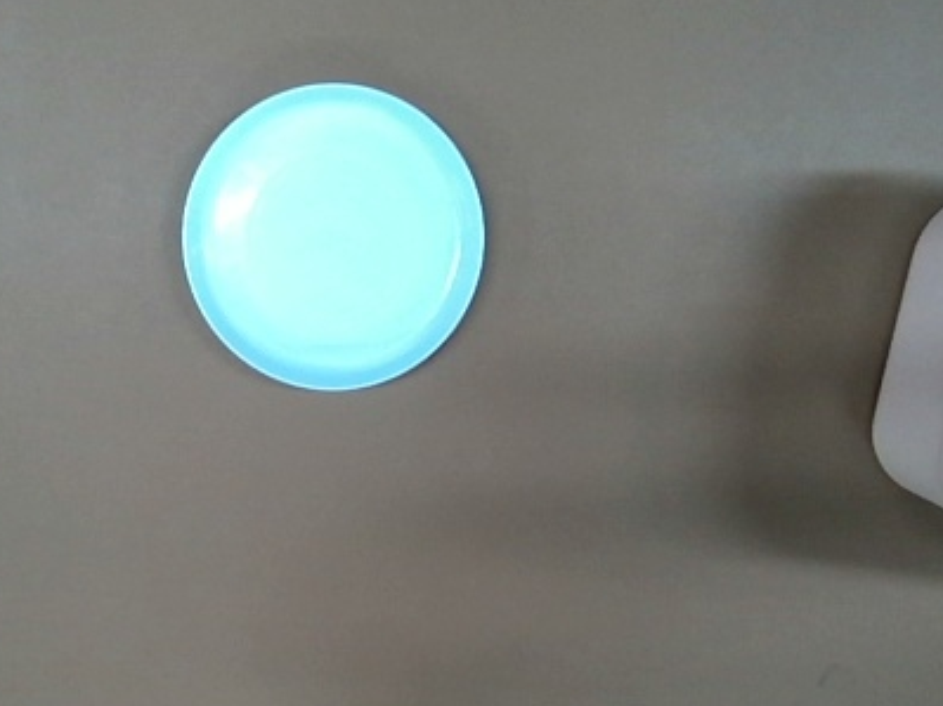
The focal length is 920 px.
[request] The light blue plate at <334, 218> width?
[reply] 7.3 inches
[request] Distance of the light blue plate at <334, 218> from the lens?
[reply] 22.7 inches
